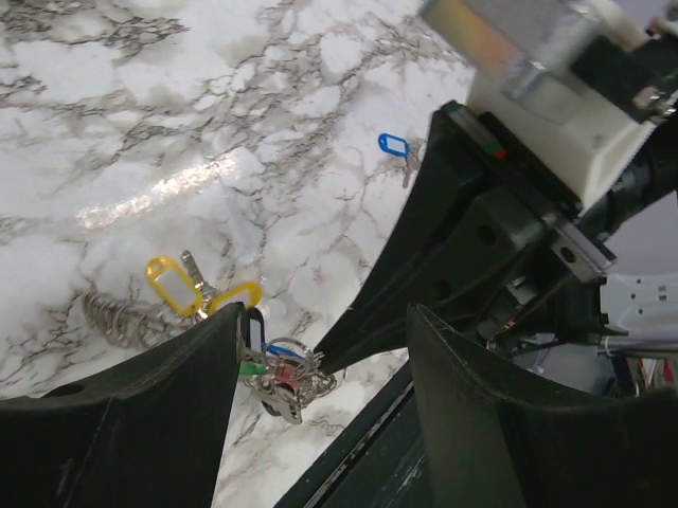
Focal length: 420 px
Tell me how wide the yellow tag at (167, 279) is. Roughly is fine.

2 cm.

How much length does the yellow tag at (167, 279) have? Roughly is fine.

5 cm.

Depth comparison between the yellow tag at (167, 279) and the blue tag at (394, 145): which is farther?

The blue tag.

